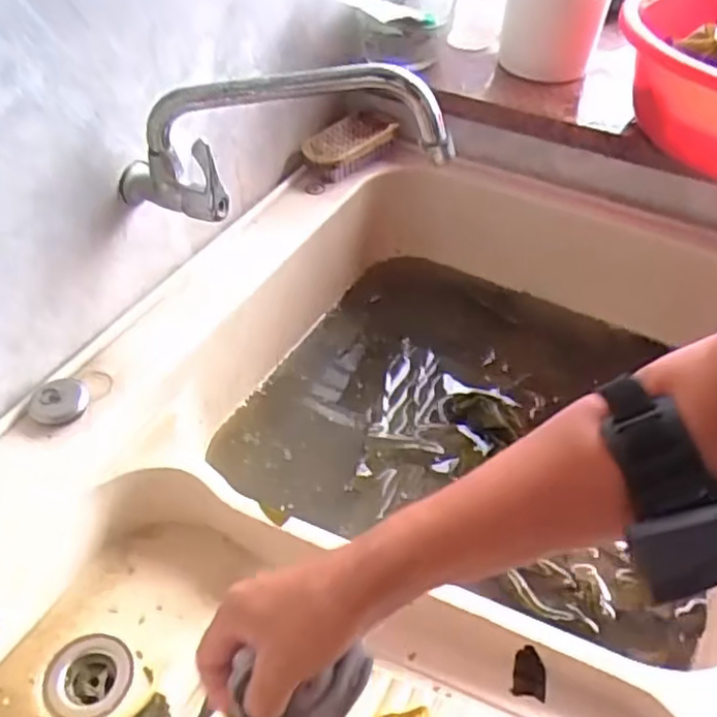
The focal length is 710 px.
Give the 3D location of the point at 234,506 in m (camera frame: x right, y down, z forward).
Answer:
(-0.102, 0.122, 0.581)

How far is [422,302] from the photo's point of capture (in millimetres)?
882

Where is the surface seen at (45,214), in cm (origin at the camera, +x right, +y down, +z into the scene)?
(-24.4, -11.3, 55.2)

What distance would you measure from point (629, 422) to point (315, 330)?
0.54 m

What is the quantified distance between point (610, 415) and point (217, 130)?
49.3 cm

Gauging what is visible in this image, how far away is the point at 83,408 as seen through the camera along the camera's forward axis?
1.870 ft

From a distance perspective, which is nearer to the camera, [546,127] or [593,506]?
[593,506]

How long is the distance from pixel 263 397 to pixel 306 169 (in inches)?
10.22

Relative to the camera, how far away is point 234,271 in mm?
783

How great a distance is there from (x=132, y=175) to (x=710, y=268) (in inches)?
24.46

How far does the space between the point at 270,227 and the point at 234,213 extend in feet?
0.15

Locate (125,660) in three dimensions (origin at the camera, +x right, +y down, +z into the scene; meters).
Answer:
(-0.185, 0.240, 0.561)

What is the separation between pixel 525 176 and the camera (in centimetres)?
80.8

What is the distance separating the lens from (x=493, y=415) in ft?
2.34

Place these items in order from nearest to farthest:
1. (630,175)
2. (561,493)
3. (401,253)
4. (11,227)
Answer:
(561,493) → (11,227) → (630,175) → (401,253)

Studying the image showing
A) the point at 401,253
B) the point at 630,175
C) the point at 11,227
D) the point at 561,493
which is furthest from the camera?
the point at 401,253

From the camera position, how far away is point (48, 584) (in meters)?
0.60

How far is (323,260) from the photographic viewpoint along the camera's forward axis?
88.8 cm

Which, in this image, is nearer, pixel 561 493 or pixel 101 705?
pixel 561 493

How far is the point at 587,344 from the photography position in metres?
0.84

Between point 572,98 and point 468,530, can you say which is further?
point 572,98

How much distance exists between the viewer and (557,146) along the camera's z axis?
792 mm

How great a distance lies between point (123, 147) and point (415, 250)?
417mm
